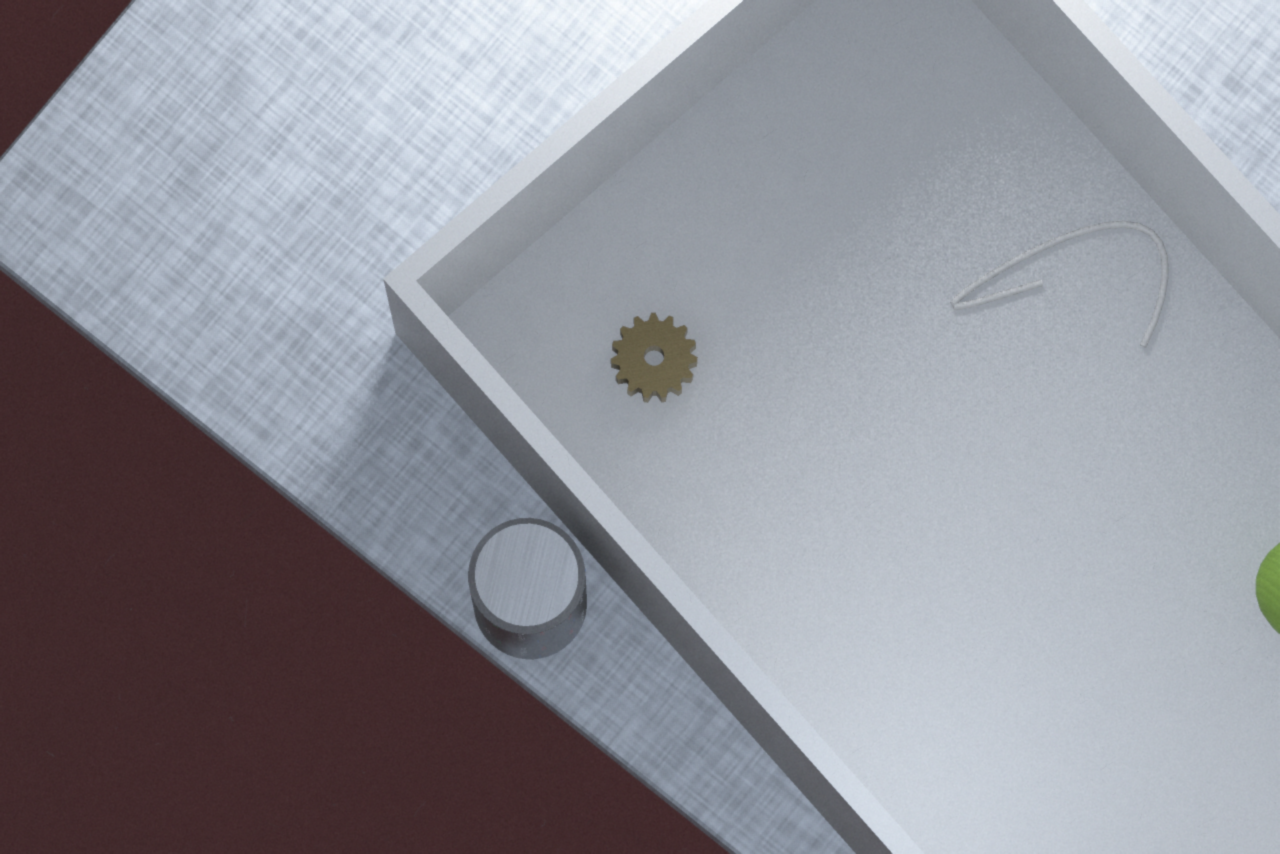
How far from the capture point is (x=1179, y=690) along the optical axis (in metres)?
3.346

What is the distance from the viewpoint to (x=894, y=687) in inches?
131.72

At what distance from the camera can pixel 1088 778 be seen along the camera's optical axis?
10.948ft

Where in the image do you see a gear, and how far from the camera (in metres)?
[654,374], 3.359 metres

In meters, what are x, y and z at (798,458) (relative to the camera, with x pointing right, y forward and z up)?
(0.093, 3.368, -0.018)

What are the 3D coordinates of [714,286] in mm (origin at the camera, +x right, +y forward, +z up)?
(44, 3385, 82)

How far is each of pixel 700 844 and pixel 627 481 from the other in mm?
932

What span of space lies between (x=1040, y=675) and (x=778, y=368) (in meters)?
0.236

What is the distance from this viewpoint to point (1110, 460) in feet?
11.049

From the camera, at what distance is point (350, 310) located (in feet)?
11.105

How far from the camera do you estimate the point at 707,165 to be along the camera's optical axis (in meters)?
3.396

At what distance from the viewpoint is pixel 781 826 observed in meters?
3.335

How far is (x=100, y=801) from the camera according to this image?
425.9cm

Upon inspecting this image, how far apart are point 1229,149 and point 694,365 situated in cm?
34.2

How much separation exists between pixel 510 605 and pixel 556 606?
1.02 inches
